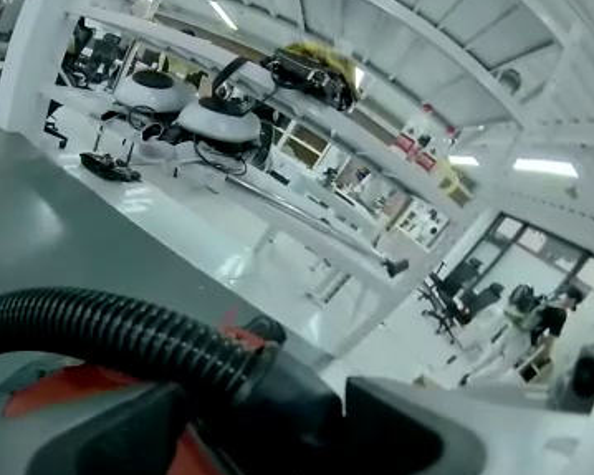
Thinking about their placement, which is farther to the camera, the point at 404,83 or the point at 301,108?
the point at 404,83

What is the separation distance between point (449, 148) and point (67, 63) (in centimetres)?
237.9

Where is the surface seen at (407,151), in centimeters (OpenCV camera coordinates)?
(38.6, -29.7, 83.1)

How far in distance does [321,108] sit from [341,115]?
64 millimetres

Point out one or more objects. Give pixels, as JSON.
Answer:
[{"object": "hose", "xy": [88, 323]}]

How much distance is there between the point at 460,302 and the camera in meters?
3.55

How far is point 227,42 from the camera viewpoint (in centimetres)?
463.7

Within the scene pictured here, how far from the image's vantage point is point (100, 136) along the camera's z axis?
135.6 centimetres

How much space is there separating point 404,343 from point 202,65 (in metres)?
2.71

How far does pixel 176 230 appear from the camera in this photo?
1.19 metres

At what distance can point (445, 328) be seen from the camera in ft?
11.36

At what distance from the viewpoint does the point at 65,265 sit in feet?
1.74

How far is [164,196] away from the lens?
1.44 metres

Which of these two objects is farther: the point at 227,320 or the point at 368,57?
the point at 368,57

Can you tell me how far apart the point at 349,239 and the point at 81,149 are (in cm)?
220.0

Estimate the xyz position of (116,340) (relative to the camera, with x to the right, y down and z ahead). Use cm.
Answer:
(-8.2, 4.7, 9.1)

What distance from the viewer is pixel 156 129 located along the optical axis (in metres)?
0.83

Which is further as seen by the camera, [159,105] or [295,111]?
[295,111]
